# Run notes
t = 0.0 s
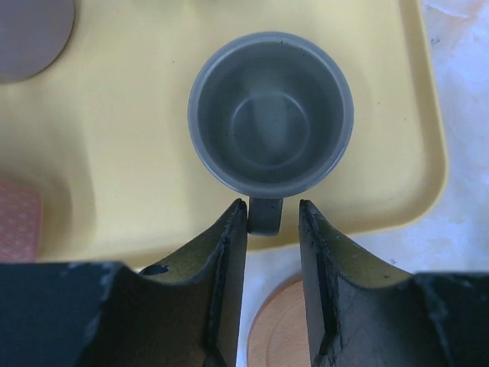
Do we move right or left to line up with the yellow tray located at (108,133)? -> left
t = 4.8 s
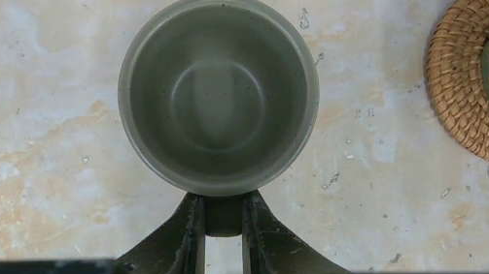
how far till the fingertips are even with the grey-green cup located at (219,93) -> roughly 32 mm
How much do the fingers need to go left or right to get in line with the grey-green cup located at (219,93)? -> left 3 mm
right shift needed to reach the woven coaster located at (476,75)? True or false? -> true
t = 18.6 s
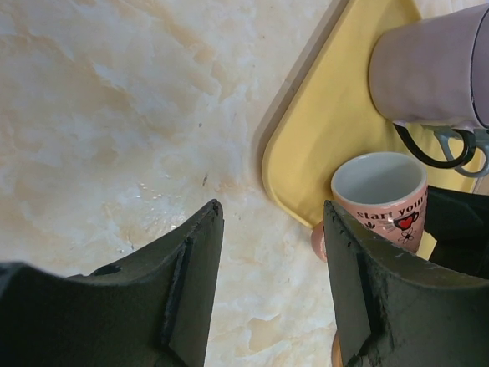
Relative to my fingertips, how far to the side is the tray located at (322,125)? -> right 37 mm
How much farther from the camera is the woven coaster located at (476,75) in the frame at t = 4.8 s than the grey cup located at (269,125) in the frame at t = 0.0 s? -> 37 mm
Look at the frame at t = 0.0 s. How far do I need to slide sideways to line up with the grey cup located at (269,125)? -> left 2 mm
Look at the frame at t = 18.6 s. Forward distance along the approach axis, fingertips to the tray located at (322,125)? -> roughly 108 mm
